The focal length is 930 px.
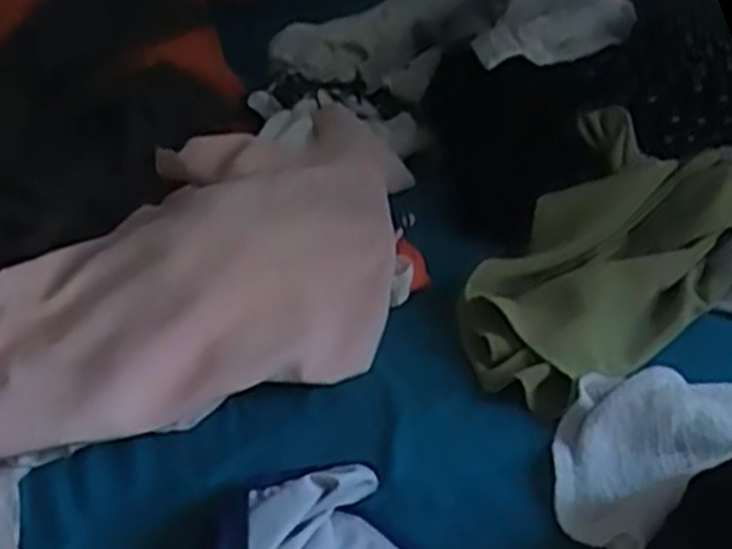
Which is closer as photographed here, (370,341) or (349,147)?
(370,341)

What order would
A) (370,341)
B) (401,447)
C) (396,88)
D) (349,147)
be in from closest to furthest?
(401,447), (370,341), (349,147), (396,88)

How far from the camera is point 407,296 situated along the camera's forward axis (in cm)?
78.3

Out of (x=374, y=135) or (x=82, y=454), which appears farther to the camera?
(x=374, y=135)

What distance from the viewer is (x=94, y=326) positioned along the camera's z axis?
640 millimetres

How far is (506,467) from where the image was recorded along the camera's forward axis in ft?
2.137

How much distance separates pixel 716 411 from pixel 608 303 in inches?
5.45

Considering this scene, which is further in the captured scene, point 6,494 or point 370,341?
point 370,341

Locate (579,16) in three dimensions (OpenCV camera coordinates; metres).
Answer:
(0.233, -0.281, 1.022)

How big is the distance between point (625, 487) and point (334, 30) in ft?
2.468

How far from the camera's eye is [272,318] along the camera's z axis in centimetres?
68.5

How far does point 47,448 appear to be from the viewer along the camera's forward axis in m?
0.609

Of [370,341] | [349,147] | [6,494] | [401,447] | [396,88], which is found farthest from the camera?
[396,88]

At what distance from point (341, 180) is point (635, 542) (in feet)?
1.391

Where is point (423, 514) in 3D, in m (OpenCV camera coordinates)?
(0.038, 0.159, 0.615)

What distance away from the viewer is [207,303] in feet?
2.178

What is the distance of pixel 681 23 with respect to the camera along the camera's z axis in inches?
36.11

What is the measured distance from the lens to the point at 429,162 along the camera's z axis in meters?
0.977

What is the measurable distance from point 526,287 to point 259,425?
278 millimetres

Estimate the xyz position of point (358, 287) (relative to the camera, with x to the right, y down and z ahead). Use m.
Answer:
(-0.006, 0.010, 0.747)

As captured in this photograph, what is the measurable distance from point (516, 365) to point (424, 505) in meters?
0.157

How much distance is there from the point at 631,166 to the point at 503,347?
0.839 ft

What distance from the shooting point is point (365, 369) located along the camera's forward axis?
0.725 m
